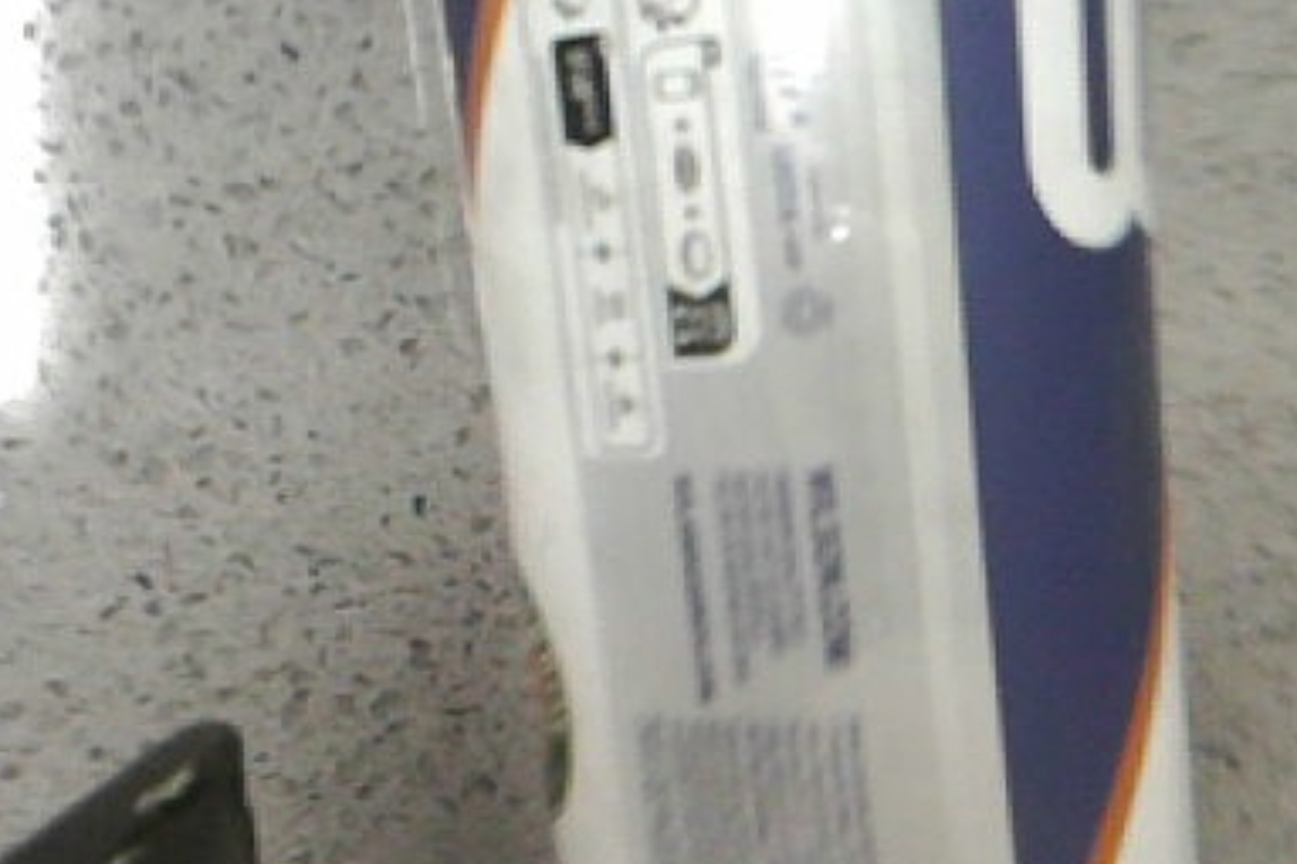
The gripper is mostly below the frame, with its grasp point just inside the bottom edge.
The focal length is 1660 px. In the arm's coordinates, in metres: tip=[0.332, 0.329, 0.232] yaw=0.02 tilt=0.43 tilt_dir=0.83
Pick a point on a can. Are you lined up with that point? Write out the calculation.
Can: pixel (824, 462)
Spot straight below the gripper: (854, 845)
Gap right in the image ≈ -0.004 m
Gap up in the image ≈ 0.028 m
Image right, in the arm's axes = (cos(yaw), sin(yaw)) = (cos(0.02), sin(0.02)) = (1.000, 0.020)
Image up, in the arm's axes = (-sin(yaw), cos(yaw)) = (-0.020, 1.000)
Move = gap right × image right + gap up × image up = -0.004 × (1.000, 0.020) + 0.028 × (-0.020, 1.000) = (-0.005, 0.028) m
Goal = tip + move = (0.332, 0.329) + (-0.005, 0.028) = (0.327, 0.357) m
Length of the move = √((-0.005)² + 0.028²) = 0.028 m
Lined up (within 0.02 m)? 0.028 ≥ 0.02, so no
